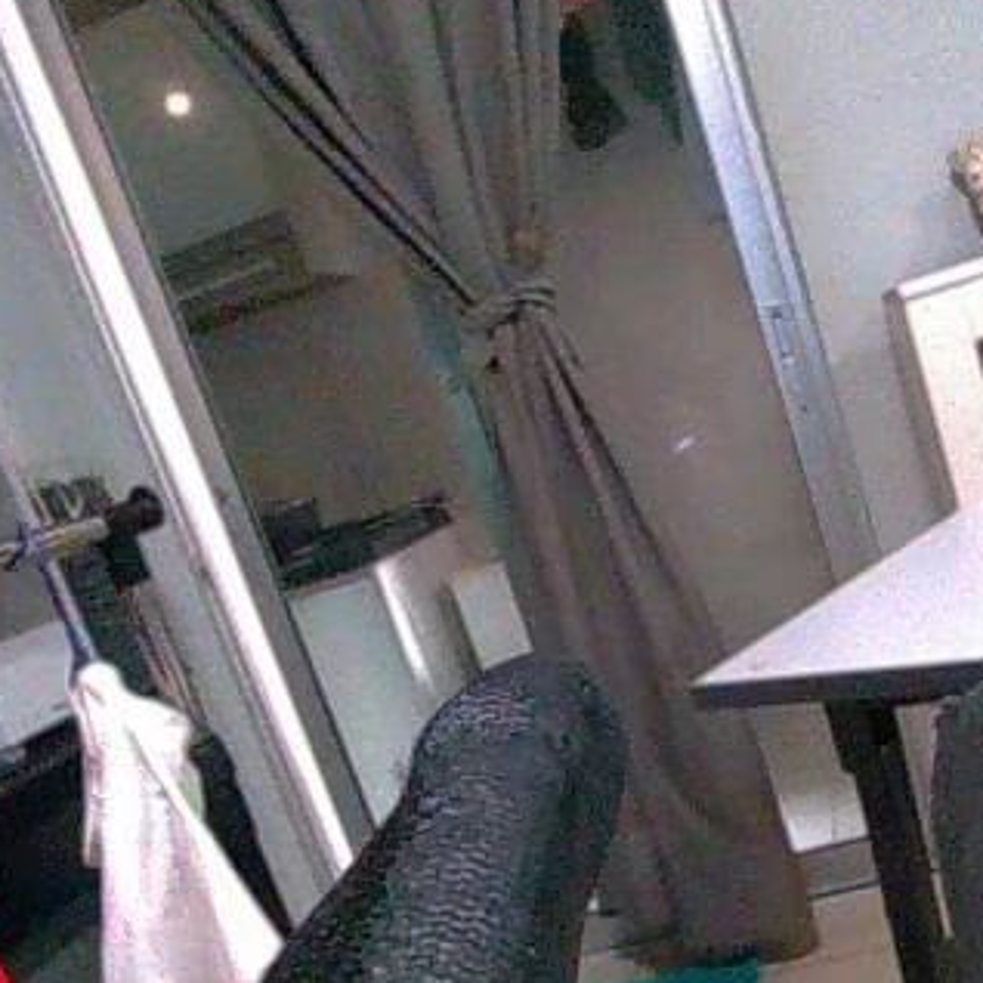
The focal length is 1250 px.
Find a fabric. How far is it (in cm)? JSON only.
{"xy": [187, 941], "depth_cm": 67.3}
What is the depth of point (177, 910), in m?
0.672
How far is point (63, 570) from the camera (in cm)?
77.8
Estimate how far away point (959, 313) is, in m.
1.241
